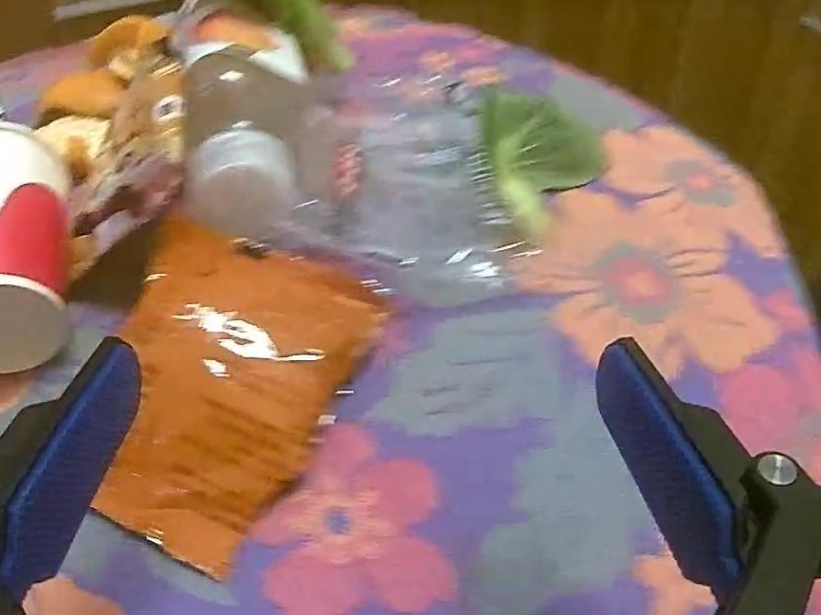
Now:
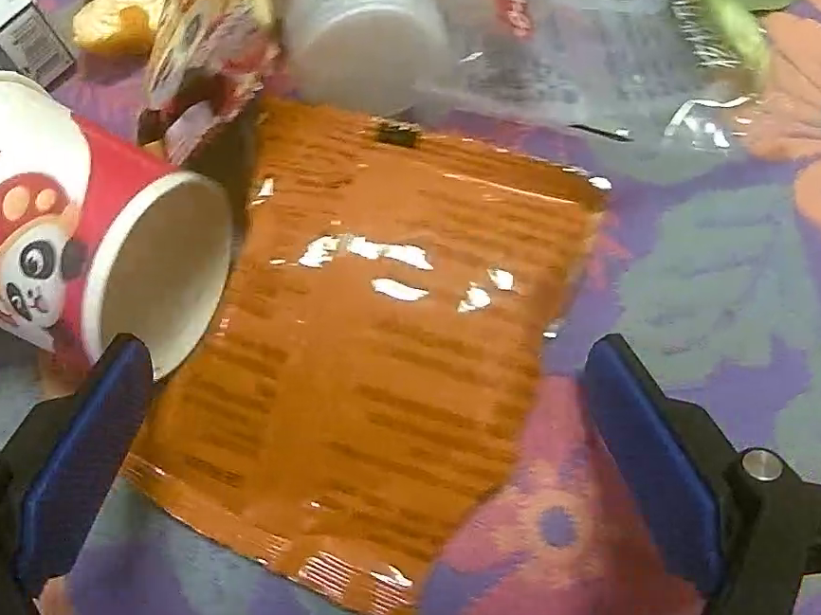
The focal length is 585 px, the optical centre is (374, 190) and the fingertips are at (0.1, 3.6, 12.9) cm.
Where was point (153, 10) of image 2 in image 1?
[92, 143]
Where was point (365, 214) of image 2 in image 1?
[221, 295]
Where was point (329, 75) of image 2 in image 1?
[211, 205]
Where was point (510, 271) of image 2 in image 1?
[315, 345]
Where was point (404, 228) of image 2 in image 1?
[246, 308]
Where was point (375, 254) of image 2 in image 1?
[224, 321]
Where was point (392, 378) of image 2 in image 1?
[228, 401]
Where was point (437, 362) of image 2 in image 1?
[259, 396]
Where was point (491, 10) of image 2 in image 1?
[330, 176]
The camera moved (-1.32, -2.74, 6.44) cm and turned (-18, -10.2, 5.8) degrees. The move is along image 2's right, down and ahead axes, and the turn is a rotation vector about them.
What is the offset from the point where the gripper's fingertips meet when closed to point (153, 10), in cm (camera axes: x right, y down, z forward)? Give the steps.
In image 1: (92, 143)
Lens distortion: too large to triangulate
Depth ≈ 22.7 cm
Right of the camera ≈ -9.4 cm
Down from the camera ≈ -7.6 cm
Offset = (right, down, depth) - fingertips = (-9.4, -7.6, 22.7) - (0.1, 3.6, 12.9) = (-9.5, -11.2, 9.8) cm
If I closed now, would that point be between the fingertips? no
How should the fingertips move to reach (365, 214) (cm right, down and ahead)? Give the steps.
In image 1: (221, 295)
Lens distortion: small
Without the rotation = (221, 295) rotated by (18, 10.2, -5.8) degrees = (332, 118)
Shift in y = 118 - 214 = -96 px
Pixels from centre = 118 - 190 = -72 px
Depth = (focal length * move down - pixels from centre * move ahead) / shift = (585 * (-2.74) - (-72) * 6.44) / (-96) = (-1602.9 - (-463.68)) / (-96) = -1139.22 / (-96) = 11.9 cm
Right of the camera = (x - centre x) * depth / focal length = (365 - 374) * 11.9 / 585 = -0.2 cm
Down from the camera = (y - centre y) * depth / focal length = (214 - 190) * 11.9 / 585 = 0.5 cm
Offset = (right, down, depth) - fingertips = (-0.2, 0.5, 11.9) - (0.1, 3.6, 12.9) = (-0.3, -3.1, -1.0) cm
If I closed now, would that point be between the fingertips? no
